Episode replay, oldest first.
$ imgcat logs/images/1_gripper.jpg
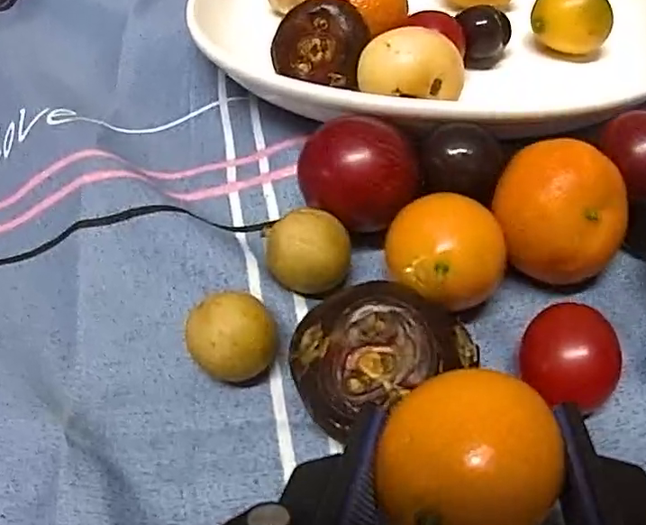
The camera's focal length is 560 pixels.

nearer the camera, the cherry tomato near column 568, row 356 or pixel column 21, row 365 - The cherry tomato near column 568, row 356
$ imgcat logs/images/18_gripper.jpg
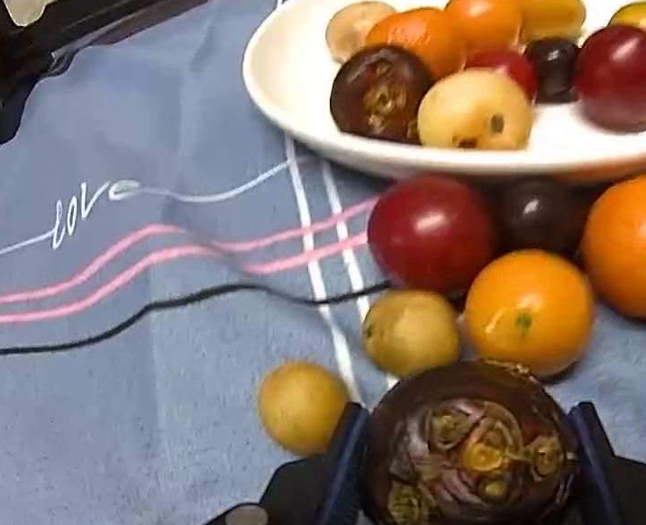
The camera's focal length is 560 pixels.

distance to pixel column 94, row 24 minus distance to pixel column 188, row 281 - 22.7 centimetres
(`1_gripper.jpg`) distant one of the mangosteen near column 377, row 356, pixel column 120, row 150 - Pixel column 120, row 150
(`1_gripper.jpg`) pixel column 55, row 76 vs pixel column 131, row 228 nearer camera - Pixel column 131, row 228
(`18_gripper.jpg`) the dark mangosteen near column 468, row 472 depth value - 9.2 centimetres
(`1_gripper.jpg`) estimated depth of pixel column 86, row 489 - 13.6 centimetres
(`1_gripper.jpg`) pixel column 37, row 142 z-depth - 22.5 centimetres
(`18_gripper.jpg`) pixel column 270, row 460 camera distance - 15.1 centimetres
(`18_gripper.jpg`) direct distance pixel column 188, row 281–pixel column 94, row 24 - 34.6 centimetres
